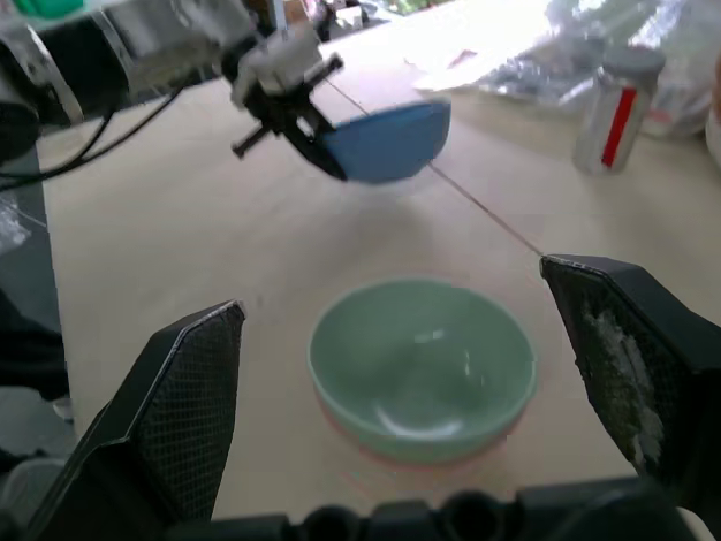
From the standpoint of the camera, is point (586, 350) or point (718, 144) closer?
point (586, 350)

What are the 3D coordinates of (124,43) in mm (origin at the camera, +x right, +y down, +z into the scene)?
(-159, -153, 300)

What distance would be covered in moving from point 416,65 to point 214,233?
414 millimetres

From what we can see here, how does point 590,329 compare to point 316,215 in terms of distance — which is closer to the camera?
point 590,329

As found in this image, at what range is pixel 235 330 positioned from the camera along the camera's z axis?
0.326 ft

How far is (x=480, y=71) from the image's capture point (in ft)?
1.96

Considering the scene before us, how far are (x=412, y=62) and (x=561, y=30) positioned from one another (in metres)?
0.20

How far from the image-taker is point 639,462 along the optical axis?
6.9 cm

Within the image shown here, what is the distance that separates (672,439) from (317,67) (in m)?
0.35

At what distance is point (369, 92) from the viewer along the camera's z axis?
0.62 m

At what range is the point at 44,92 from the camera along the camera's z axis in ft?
0.95

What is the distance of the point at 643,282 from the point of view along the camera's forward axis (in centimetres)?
7.4

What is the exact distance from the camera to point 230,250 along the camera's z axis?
0.41m

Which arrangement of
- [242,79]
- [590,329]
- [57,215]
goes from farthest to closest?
[57,215]
[242,79]
[590,329]

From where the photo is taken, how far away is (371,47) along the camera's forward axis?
0.73 m

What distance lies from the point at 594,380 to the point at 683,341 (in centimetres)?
2.2

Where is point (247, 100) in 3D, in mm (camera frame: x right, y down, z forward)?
(-88, -132, 350)

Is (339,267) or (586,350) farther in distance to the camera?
(339,267)

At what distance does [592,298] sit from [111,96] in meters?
0.34

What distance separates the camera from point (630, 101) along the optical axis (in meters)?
0.40

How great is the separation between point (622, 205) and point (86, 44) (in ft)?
1.46

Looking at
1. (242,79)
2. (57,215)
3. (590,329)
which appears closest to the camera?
(590,329)

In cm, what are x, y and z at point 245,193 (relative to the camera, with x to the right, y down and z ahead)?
(-12.0, -8.0, 47.5)
